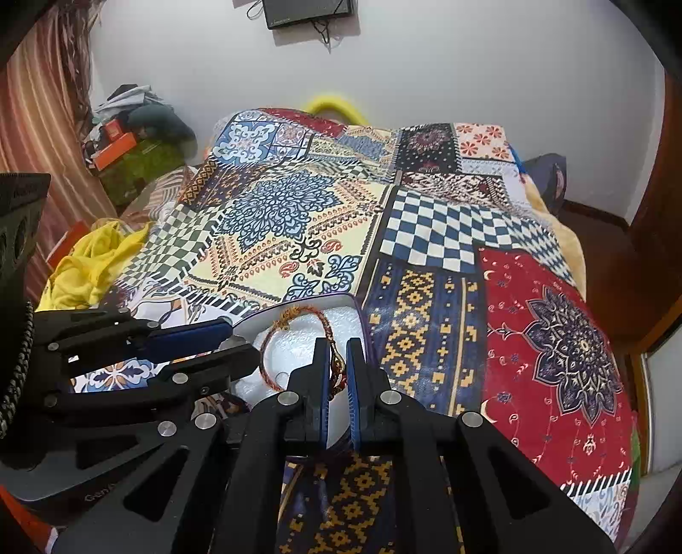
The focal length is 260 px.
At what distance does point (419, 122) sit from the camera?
106.4 cm

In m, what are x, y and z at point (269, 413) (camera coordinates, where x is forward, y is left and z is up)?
(0.070, 0.019, -0.039)

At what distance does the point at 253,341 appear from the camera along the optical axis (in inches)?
6.50

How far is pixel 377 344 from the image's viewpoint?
0.17 metres

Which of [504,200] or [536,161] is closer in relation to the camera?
[504,200]

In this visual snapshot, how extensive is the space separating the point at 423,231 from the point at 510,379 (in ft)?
0.48

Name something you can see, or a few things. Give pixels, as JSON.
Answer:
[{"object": "red-and-gold woven bracelet", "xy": [299, 318]}]

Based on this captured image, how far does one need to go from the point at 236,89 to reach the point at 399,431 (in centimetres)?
158.3

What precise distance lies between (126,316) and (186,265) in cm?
13.5

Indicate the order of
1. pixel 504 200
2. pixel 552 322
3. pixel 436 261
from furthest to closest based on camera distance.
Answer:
pixel 504 200
pixel 436 261
pixel 552 322

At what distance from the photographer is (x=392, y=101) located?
1018mm

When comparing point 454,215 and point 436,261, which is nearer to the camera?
point 436,261

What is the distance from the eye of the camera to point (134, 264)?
1.116 ft

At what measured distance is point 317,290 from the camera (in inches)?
7.92

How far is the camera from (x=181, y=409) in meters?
0.08

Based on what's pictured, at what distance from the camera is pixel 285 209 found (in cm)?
25.5

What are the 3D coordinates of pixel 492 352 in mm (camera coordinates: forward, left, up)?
(141, -102, -44)

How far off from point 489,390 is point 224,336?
0.16 metres
